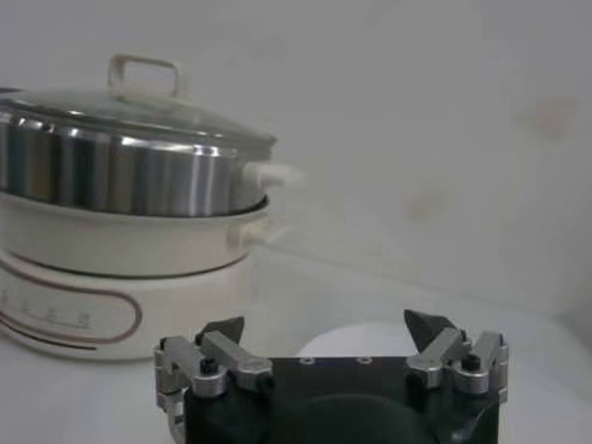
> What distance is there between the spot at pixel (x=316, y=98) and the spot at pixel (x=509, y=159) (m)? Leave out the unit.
0.339
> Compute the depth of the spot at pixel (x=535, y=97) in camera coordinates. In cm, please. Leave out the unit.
61.0
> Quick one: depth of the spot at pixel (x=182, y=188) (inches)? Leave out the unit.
13.6
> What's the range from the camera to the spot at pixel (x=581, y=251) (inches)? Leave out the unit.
25.1
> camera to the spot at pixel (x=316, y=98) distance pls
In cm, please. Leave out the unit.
70.2
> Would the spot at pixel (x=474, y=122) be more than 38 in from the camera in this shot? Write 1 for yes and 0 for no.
0
